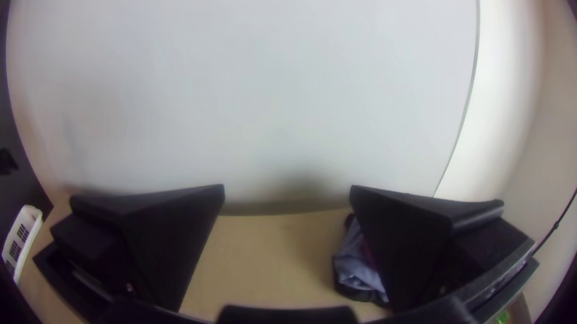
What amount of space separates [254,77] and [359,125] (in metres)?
0.28

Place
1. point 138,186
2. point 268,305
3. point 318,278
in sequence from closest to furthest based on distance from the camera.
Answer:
point 268,305 < point 318,278 < point 138,186

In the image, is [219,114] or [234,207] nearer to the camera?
[219,114]

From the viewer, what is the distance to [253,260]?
0.36 m

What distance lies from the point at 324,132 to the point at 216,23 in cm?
36.2

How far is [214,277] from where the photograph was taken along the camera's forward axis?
0.31 m

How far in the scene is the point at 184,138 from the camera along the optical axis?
19.08 inches

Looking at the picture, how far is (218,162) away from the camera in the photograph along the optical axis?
0.53m

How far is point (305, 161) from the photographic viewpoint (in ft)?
1.80

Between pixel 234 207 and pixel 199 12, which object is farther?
pixel 234 207

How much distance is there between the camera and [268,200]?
60.8 cm

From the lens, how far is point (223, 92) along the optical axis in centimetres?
44.0

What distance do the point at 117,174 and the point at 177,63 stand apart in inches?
18.55

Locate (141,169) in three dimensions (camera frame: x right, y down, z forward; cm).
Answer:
(-46.1, 10.0, 52.0)

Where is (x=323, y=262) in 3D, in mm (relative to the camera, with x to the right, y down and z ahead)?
(68, 247, 350)

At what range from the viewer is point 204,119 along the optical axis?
46.7 centimetres

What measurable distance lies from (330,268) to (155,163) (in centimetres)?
53.4

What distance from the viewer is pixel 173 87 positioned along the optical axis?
0.42 metres

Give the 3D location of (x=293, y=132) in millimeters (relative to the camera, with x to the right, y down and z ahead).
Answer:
(11, -11, 505)

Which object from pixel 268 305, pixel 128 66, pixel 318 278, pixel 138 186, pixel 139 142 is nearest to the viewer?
pixel 268 305

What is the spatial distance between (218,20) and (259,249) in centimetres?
48.3

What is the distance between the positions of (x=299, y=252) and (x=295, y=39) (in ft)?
1.44

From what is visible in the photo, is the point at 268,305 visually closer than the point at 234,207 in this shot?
Yes
